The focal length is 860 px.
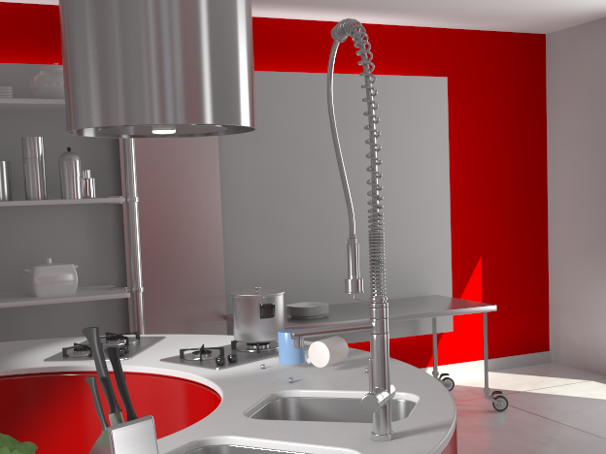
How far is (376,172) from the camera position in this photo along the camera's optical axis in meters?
1.82

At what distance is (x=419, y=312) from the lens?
514cm

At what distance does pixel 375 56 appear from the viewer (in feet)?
20.2

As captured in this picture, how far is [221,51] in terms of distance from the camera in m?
2.82

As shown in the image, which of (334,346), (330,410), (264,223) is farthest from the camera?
(264,223)

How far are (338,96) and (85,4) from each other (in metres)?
3.09

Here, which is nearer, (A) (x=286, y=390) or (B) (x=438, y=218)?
(A) (x=286, y=390)

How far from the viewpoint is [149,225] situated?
5190mm

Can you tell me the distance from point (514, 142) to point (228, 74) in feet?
13.9

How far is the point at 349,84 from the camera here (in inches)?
226

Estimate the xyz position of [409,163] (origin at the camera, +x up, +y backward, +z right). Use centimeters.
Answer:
(44, -594, 73)

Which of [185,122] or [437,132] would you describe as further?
[437,132]

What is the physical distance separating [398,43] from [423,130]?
71cm

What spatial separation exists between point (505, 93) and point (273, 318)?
166 inches

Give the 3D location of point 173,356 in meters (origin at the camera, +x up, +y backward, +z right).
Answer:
(-0.44, -2.92, -0.44)

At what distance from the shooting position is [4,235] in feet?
16.2

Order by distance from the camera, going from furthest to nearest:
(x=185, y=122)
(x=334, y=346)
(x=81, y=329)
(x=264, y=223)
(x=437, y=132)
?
(x=437, y=132) → (x=264, y=223) → (x=81, y=329) → (x=185, y=122) → (x=334, y=346)

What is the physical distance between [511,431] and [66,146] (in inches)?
120

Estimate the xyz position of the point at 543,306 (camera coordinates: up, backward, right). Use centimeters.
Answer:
(-63, -678, 192)

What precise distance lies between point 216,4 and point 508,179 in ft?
14.0

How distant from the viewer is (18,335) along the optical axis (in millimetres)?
4987

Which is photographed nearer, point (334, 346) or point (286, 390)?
point (286, 390)

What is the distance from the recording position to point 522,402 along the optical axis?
5574mm
